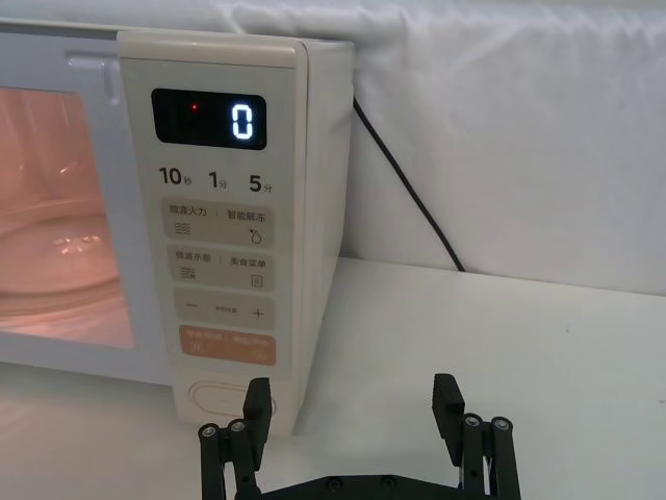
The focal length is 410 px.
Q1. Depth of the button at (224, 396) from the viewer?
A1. Approx. 10.4 inches.

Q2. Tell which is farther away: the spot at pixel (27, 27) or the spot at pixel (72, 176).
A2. The spot at pixel (72, 176).

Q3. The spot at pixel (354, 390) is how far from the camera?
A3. Approx. 13.4 inches.

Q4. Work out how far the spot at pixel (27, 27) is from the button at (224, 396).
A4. Approx. 8.6 inches.

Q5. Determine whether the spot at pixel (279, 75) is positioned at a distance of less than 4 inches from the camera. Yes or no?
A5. No.

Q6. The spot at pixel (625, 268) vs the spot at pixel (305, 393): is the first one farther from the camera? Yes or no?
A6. Yes.

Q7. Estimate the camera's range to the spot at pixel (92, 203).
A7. Approx. 20.2 inches.

